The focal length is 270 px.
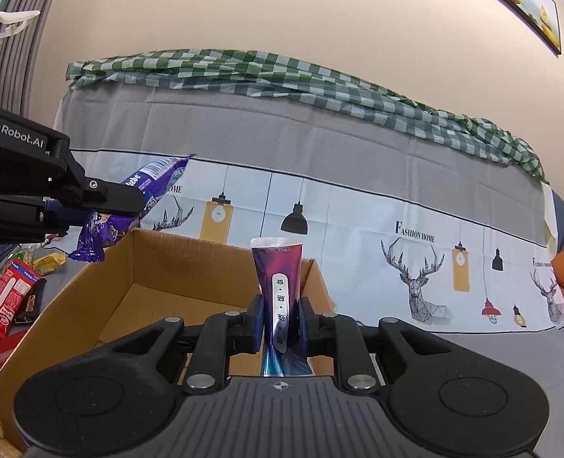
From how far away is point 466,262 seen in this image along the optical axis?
0.600 m

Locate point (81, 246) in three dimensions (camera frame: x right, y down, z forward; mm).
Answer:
(-119, 9, 130)

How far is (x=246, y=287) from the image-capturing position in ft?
1.300

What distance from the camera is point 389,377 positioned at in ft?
0.228

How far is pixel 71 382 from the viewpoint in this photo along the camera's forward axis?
43 mm

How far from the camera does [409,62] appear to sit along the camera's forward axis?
67.7 cm

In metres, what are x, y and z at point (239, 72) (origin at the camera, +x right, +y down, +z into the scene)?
(-0.096, -0.355, 0.542)

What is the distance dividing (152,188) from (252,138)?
450mm

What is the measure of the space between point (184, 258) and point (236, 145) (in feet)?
1.014

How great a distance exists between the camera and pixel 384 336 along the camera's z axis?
0.081 metres

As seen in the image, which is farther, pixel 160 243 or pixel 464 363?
pixel 160 243

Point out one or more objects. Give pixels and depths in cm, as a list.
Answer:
- grey sofa seat (467,339): 45.5 cm
- open cardboard box (167,256): 37.4 cm

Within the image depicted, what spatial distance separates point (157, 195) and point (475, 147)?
82.7 cm

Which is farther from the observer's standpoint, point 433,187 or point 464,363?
point 433,187

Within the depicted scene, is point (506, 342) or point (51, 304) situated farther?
point (506, 342)

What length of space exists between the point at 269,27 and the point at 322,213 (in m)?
0.575

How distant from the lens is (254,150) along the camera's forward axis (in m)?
0.584

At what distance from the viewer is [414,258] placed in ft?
1.935
